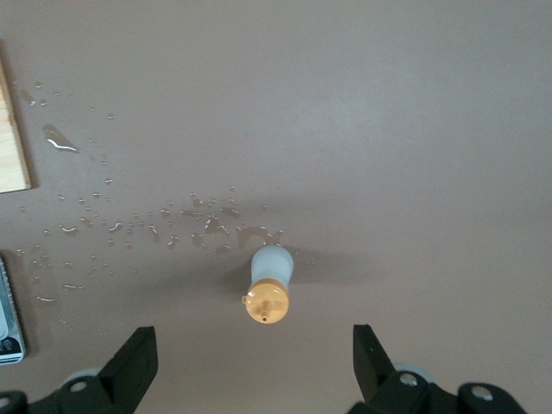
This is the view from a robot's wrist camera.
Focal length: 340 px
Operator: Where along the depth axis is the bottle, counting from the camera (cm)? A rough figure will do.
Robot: Roughly 41 centimetres
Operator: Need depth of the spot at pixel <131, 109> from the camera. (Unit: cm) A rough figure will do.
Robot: Roughly 54 centimetres
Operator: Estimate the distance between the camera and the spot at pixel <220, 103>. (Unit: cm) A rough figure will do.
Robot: Roughly 53 centimetres
